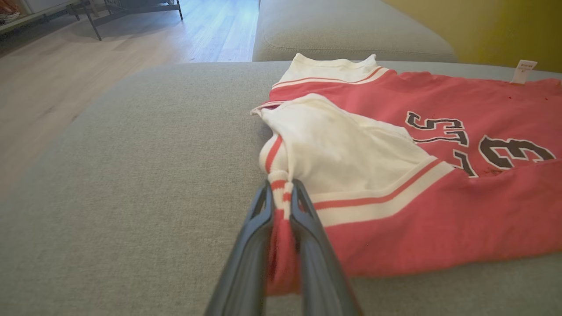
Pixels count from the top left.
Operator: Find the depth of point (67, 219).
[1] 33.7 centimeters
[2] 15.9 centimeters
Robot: [2]
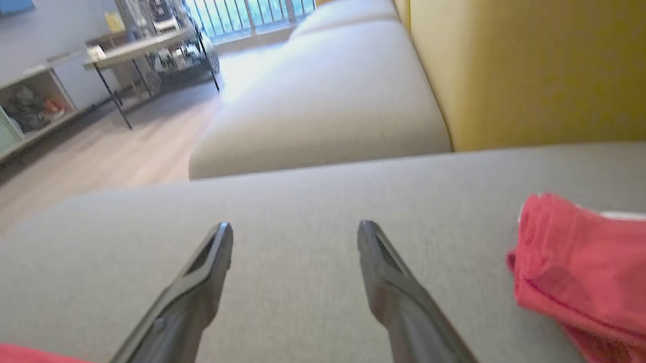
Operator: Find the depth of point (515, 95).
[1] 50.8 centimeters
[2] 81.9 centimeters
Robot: [1]
